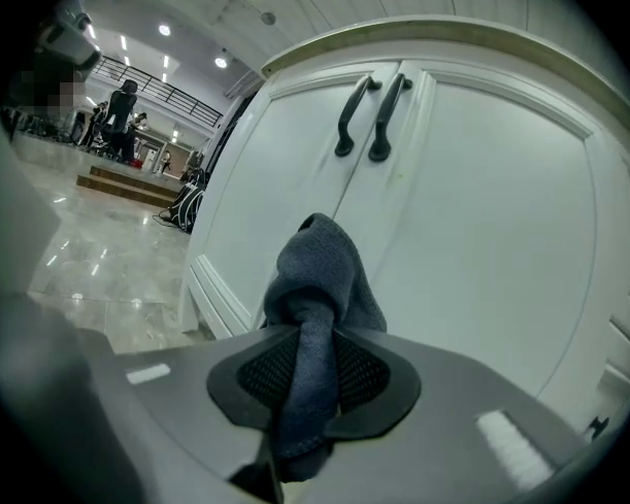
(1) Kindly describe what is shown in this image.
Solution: A gripper grasps a dark grey cloth before a white two-door cabinet with black handles, while a large room with a shiny tiled floor and brown steps is visible in the background.
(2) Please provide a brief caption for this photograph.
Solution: A gripper holds a dark cloth in front of a white cabinet.
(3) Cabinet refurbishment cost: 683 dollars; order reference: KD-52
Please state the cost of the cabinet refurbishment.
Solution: 683 dollars
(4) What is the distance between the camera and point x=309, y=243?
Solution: 10.5 cm.
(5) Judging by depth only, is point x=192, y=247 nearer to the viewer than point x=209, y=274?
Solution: No.
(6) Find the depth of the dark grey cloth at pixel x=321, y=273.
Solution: 10.0 cm.
